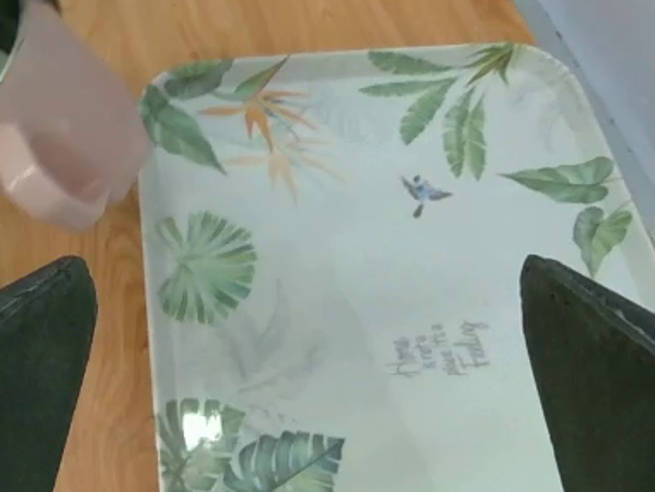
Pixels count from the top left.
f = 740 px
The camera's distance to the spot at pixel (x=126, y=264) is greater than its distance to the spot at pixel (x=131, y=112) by 10 centimetres.
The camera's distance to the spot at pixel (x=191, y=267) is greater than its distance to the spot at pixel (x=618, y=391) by 32 centimetres.
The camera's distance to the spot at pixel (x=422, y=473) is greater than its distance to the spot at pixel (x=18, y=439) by 28 centimetres.
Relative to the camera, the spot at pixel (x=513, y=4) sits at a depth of 57 centimetres.
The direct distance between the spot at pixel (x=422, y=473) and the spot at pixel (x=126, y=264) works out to 20 centimetres.
